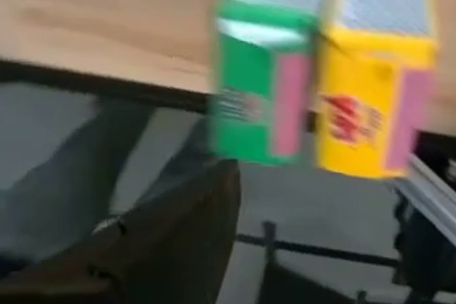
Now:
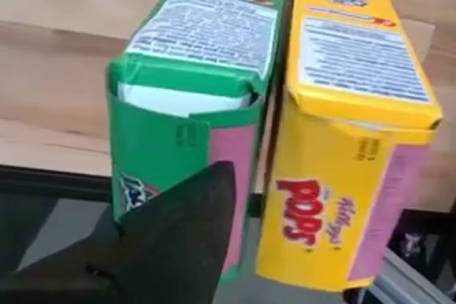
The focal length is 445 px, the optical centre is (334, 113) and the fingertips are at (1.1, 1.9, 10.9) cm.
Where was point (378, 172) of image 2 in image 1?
[393, 90]
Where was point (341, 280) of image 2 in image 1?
[379, 169]
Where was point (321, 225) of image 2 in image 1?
[359, 129]
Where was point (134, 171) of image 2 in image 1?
[228, 85]
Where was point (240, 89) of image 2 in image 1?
[298, 27]
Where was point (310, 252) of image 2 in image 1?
[354, 149]
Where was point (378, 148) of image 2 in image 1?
[392, 73]
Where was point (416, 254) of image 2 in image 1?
out of view
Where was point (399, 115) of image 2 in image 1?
[407, 47]
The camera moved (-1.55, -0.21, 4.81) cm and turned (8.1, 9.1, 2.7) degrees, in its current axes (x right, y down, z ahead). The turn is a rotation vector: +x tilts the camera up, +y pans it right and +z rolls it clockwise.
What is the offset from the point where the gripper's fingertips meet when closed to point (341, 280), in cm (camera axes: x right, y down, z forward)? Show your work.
Match in image 1: (379, 169)
Lens distortion: small
Corrected for the turn = (379, 169) rotated by (-8.1, -9.1, -2.7) degrees = (312, 234)
Parallax in y = 234 - 280 = -46 px
Pixels from centre = 234 - 113 = 121 px
Depth = (focal length × move down - pixels from centre × move ahead) / parallax = (445 × (-0.21) - 121 × 4.81) / (-46) = (-93.45 - 582.01) / (-46) = -675.46 / (-46) = 14.7 cm
Right of the camera = (x - centre x) × depth / focal length = (341 - 334) × 14.7 / 445 = 0.2 cm
Down from the camera = (y - centre y) × depth / focal length = (280 - 113) × 14.7 / 445 = 5.5 cm
From the fingertips = (right, down, depth) - fingertips = (0.2, 5.5, 14.7) - (1.1, 1.9, 10.9) = (-0.9, 3.6, 3.8) cm
Between the fingers? no
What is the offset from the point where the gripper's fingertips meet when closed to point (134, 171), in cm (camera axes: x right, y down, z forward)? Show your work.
Match in image 1: (228, 85)
Lens distortion: small
Corrected for the turn = (228, 85) rotated by (-8.1, -9.1, -2.7) degrees = (150, 155)
Parallax in x = 150 - 134 = 16 px
Pixels from centre = 150 - 334 = -184 px
Depth = (focal length × move right - pixels from centre × move ahead) / parallax = (445 × (-1.55) - (-184) × 4.81) / 16 = (-689.75 - (-885.04)) / 16 = 195.29 / 16 = 12.2 cm
Right of the camera = (x - centre x) × depth / focal length = (134 - 334) × 12.2 / 445 = -5.5 cm
Down from the camera = (y - centre y) × depth / focal length = (171 - 113) × 12.2 / 445 = 1.6 cm
From the fingertips = (right, down, depth) - fingertips = (-5.5, 1.6, 12.2) - (1.1, 1.9, 10.9) = (-6.6, -0.3, 1.3) cm
Between the fingers? no
